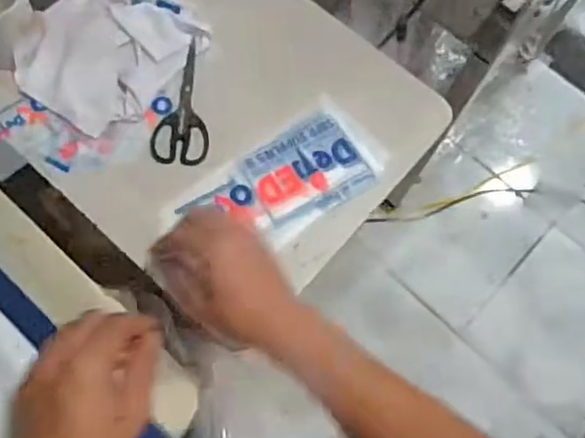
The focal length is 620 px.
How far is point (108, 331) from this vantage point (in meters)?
0.41

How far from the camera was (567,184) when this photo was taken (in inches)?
64.88

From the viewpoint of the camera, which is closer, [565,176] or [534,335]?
[534,335]

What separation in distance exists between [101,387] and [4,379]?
0.13 metres

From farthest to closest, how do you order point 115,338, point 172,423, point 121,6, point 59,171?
point 121,6
point 59,171
point 172,423
point 115,338

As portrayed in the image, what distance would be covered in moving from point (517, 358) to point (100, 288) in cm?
113.2

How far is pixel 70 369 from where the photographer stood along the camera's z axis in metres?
0.39

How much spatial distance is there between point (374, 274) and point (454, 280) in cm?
20.1

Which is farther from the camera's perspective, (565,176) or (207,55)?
(565,176)

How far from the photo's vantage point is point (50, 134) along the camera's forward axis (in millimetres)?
679

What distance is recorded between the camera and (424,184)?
144.3cm

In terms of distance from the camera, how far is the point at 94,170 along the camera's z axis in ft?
2.21

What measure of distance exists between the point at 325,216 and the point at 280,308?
0.751ft

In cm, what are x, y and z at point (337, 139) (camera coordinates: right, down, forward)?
(5.2, -9.2, 71.3)

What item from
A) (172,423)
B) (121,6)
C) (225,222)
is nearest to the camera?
(225,222)

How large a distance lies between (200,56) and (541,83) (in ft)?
3.86

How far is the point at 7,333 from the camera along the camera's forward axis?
0.49 meters

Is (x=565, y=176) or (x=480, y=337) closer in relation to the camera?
(x=480, y=337)

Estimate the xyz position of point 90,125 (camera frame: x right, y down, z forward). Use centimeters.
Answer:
(-22.9, -10.6, 68.5)

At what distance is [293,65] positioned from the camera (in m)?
0.79

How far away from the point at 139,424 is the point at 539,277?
128.5 cm

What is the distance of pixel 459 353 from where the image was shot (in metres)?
1.40

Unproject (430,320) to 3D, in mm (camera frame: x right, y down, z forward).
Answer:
(310, 226, 1431)
